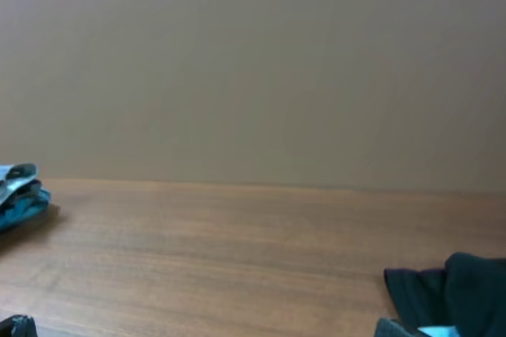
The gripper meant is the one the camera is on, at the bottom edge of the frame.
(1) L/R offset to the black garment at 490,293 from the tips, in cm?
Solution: Right: 26.6cm
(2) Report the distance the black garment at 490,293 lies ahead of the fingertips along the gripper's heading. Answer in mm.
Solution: 203mm
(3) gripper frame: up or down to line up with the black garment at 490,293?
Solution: Down
